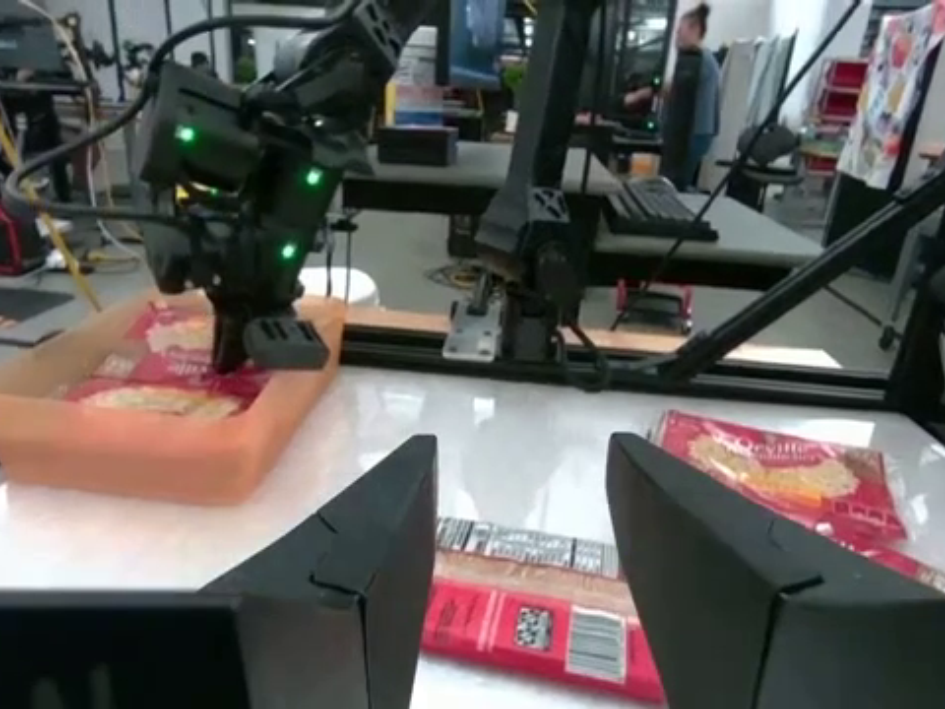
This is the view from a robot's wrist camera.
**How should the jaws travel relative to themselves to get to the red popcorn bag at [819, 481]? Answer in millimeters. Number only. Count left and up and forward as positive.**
(-239, -177, 295)

